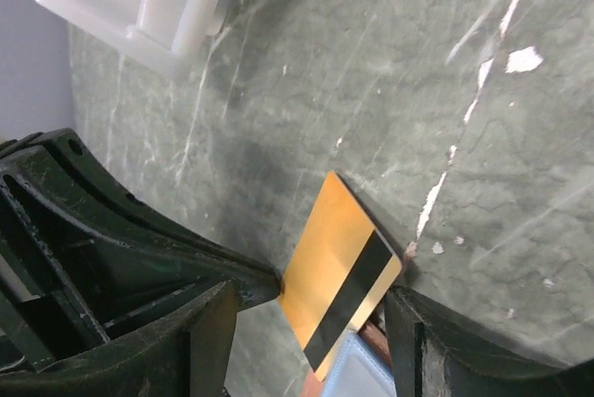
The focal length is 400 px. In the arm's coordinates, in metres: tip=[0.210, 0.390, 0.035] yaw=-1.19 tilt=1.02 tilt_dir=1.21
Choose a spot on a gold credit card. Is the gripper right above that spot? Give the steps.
Gold credit card: at (343, 265)
Where the gripper would land: (355, 275)
Gap right in the picture ~ -0.008 m
Gap up in the picture ~ 0.002 m
Picture right, in the arm's axes = (cos(yaw), sin(yaw)) = (cos(-1.19), sin(-1.19)) = (0.372, -0.928)
Picture up, in the arm's axes = (-sin(yaw), cos(yaw)) = (0.928, 0.372)
Move = gap right * picture right + gap up * picture up = -0.008 * (0.372, -0.928) + 0.002 * (0.928, 0.372) = (-0.001, 0.008) m
Target = tip + move = (0.210, 0.390) + (-0.001, 0.008) = (0.209, 0.398) m
Distance to move = sqrt((-0.001)**2 + 0.008**2) = 0.008 m
Lined up (within 0.02 m)? 0.008 < 0.02, so yes
